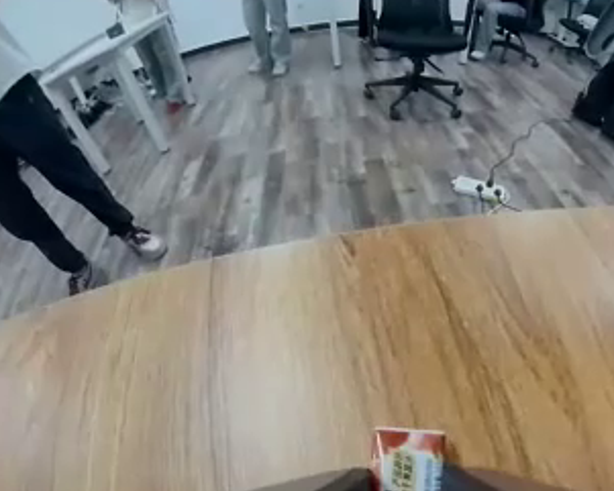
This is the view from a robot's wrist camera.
Question: Identify whichever of the spot at <441, 406> and the spot at <586, 261> lies farther from the camera.
Answer: spot at <586, 261>

Question: What depth would a depth sensor at the camera report for the spot at <156, 125> in millimetres? Number only.
Answer: 2067

Question: How far apart, point to point, are the spot at <292, 208> and the spot at <586, 261> in millimetres? Number only.
Answer: 1351

